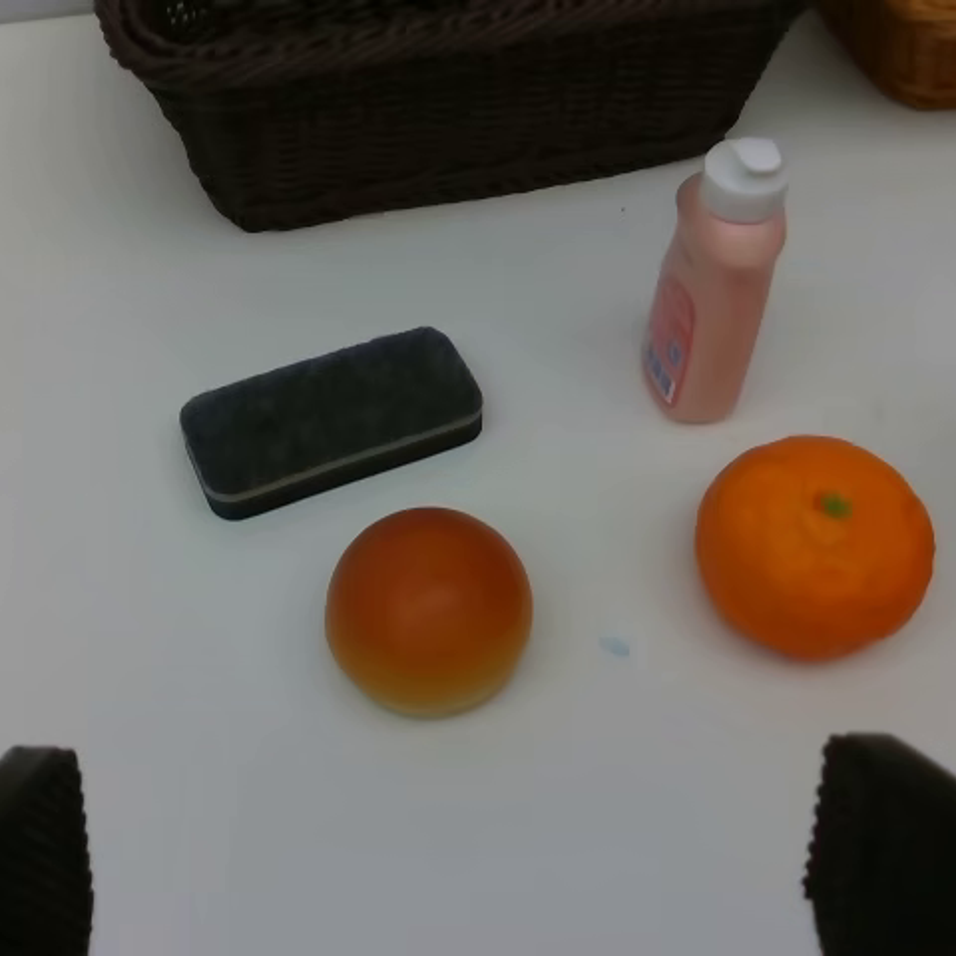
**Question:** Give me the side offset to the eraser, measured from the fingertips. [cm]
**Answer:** 3.1 cm to the left

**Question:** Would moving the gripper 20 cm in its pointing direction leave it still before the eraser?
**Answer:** yes

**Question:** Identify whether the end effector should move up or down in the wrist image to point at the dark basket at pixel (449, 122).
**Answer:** up

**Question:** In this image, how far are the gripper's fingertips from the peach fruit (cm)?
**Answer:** about 21.5 cm

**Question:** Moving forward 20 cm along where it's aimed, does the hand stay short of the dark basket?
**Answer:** yes

